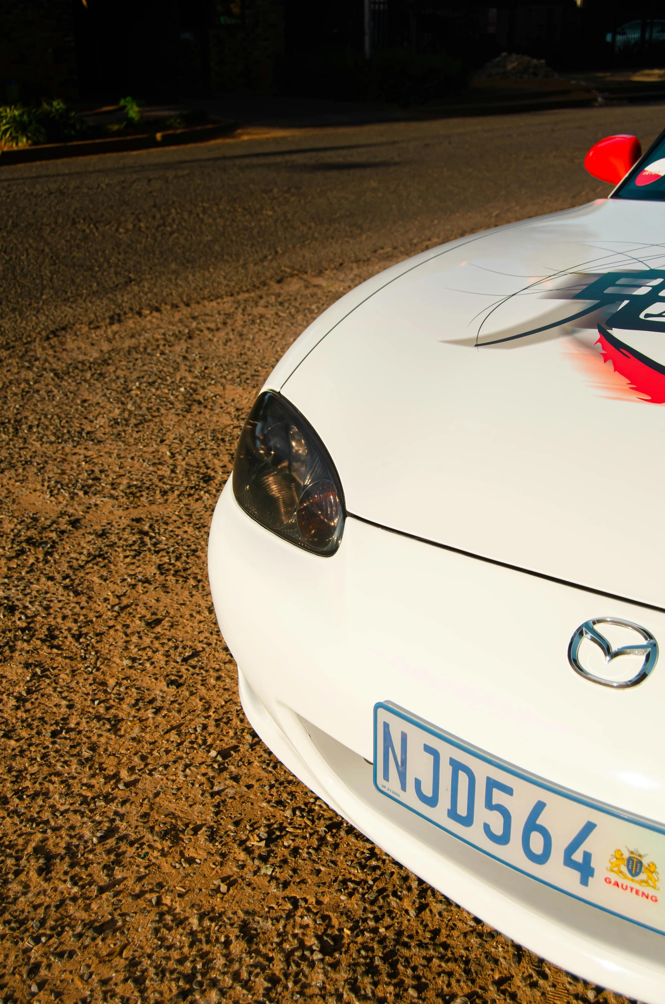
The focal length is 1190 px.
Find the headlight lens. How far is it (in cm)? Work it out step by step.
Position in the image: (288, 477)
Opposite edges: (255, 403), (323, 553)
Span in the image = sqrt((323 - 255)^2 + (553 - 403)^2) = 165 px
Real span ≈ 22.6 cm
Depth = focal length * real span / span in the image = 1190 * 22.6 / 165 = 163.0 cm
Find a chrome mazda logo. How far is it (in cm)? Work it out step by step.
Position in the image: (611, 652)
Opposite edges: (568, 646), (657, 655)
Span in the image = sqrt((657 - 568)^2 + (655 - 646)^2) = 89 px
Real span ≈ 9.7 cm
Depth = focal length * real span / span in the image = 1190 * 9.7 / 89 = 129.7 cm
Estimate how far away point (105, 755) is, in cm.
185.6
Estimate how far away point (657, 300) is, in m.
1.690
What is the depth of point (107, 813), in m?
1.746
